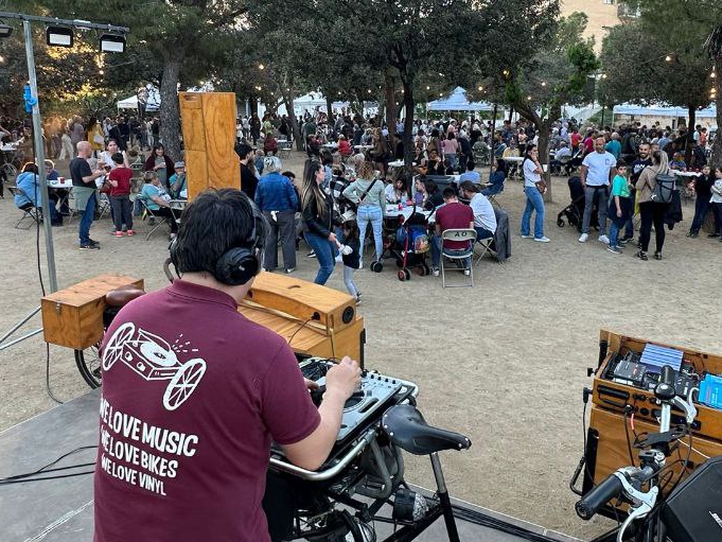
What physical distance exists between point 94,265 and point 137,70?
47.4 feet

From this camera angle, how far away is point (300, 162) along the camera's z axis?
22.3 metres

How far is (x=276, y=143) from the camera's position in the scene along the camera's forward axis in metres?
10.1

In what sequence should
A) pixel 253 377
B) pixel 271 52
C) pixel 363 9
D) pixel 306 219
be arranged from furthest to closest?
pixel 271 52 → pixel 363 9 → pixel 306 219 → pixel 253 377

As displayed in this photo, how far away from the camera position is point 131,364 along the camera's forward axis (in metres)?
1.57

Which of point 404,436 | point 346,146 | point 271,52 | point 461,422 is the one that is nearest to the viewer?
point 404,436

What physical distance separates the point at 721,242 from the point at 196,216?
11.7m

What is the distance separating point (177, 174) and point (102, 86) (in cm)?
1492

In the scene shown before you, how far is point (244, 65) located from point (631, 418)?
58.1 ft

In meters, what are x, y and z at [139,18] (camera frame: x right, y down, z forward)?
(-5.83, -6.84, 14.92)

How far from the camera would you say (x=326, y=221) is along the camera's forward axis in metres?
7.16

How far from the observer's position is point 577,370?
17.8 feet

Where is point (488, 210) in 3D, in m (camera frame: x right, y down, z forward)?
(2.10, -1.00, 8.67)

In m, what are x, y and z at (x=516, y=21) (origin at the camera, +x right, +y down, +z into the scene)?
(3.64, -5.80, 11.84)

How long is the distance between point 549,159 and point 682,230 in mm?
6718

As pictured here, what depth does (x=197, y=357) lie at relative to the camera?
1491 mm

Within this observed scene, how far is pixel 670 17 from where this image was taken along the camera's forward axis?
11.6 metres

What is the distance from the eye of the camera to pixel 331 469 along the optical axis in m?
2.06

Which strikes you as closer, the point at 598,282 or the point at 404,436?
the point at 404,436

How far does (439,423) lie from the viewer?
4669 millimetres

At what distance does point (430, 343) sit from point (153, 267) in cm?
538

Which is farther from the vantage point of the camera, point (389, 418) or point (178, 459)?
point (389, 418)

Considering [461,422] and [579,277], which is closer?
[461,422]
